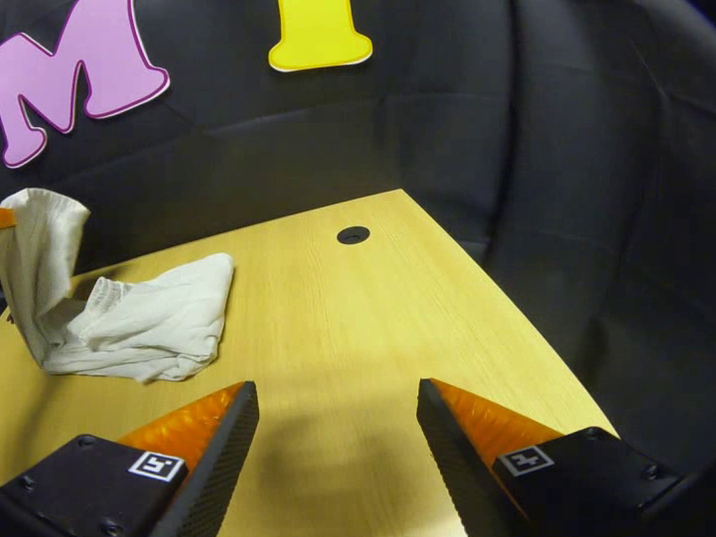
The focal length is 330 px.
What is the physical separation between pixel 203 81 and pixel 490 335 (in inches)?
21.45

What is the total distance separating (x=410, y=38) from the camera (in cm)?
39.4

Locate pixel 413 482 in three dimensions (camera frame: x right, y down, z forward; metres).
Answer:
(0.051, 0.197, 0.201)

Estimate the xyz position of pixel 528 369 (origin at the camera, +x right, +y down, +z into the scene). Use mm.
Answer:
(169, 113, 266)

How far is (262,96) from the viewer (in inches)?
16.27

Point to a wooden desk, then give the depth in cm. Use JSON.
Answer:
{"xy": [324, 331], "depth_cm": 36.7}

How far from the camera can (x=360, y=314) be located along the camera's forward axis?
38.1 cm

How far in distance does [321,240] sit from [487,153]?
15.11 inches

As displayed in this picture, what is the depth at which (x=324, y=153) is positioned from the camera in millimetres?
534

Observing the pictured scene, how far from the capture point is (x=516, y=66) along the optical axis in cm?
42.5

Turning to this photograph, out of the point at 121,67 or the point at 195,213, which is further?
the point at 195,213

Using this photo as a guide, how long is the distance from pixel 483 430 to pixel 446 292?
0.293 metres

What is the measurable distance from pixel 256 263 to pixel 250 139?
0.784ft

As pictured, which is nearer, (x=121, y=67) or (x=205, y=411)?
(x=205, y=411)

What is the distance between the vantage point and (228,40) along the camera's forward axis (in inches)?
12.59

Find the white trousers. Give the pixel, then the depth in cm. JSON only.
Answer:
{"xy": [125, 323], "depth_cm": 34.9}

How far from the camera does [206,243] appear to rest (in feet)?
2.007

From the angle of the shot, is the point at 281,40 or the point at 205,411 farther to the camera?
the point at 281,40

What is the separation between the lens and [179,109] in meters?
0.378
